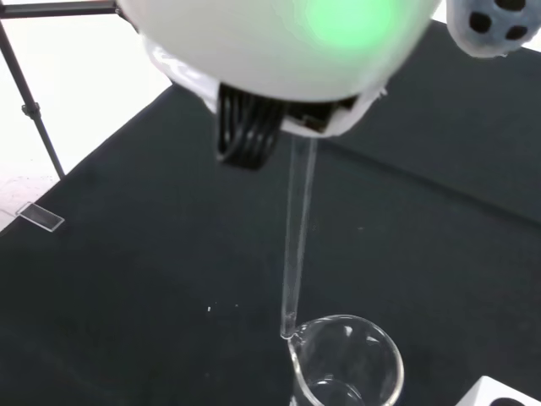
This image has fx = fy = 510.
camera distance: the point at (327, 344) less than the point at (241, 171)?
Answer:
yes
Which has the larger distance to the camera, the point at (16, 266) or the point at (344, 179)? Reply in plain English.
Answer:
The point at (344, 179) is the farther one.
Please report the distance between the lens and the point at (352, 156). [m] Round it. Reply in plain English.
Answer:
0.59 m or so.
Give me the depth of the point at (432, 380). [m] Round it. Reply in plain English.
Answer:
Estimated at 0.42 m.
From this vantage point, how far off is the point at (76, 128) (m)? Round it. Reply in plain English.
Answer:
I'd say 1.42 m.
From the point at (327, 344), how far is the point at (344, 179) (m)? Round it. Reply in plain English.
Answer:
About 0.24 m.
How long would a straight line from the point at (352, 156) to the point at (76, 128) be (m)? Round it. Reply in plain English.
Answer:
It's about 1.05 m.
